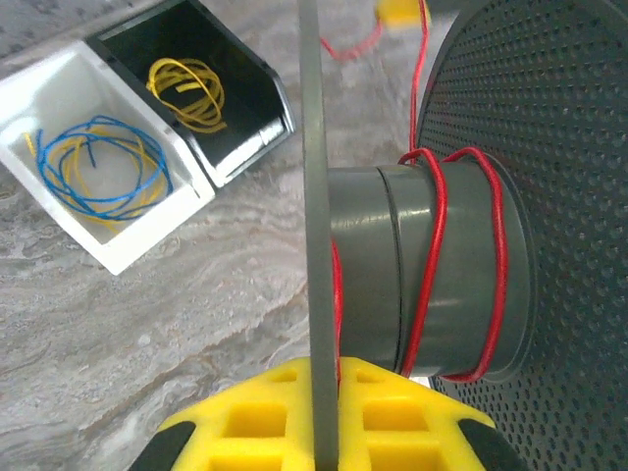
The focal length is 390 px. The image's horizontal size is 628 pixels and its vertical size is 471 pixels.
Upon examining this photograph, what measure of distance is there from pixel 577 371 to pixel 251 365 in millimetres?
323

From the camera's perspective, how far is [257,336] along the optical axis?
1.255 ft

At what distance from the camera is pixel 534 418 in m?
0.108

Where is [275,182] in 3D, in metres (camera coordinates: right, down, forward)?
(-0.050, -0.062, 0.439)

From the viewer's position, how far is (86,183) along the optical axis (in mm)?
388

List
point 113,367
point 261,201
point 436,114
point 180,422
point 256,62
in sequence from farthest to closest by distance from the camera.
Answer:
point 261,201, point 256,62, point 113,367, point 436,114, point 180,422

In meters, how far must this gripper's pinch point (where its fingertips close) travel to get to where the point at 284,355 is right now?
0.303

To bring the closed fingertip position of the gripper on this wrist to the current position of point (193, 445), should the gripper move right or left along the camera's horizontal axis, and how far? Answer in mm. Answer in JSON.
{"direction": "left", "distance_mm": 20}

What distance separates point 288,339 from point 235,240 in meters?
0.116

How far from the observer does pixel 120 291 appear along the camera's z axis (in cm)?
36.9

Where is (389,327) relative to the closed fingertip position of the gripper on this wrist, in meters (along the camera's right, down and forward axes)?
(0.019, -0.009, 0.018)

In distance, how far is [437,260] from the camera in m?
0.109

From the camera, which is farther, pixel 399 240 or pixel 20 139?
pixel 20 139

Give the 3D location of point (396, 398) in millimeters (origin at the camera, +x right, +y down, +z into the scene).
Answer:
(14, 30, 71)

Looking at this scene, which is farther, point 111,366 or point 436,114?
point 111,366

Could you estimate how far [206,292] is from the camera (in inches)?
15.17

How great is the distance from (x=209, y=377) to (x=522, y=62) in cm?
35.0

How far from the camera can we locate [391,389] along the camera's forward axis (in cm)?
7.4

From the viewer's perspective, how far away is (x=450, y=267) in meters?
0.111

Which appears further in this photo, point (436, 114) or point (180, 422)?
point (436, 114)

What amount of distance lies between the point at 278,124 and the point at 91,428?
336 mm

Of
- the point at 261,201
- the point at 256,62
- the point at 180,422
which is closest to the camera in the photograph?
the point at 180,422

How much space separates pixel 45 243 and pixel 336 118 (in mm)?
346

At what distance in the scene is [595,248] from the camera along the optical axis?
3.41 inches

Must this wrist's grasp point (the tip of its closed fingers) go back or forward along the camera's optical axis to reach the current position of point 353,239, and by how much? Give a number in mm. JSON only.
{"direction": "forward", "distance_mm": 18}

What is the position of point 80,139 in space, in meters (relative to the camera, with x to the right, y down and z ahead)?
(-0.240, -0.097, 0.384)

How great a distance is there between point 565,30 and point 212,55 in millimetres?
405
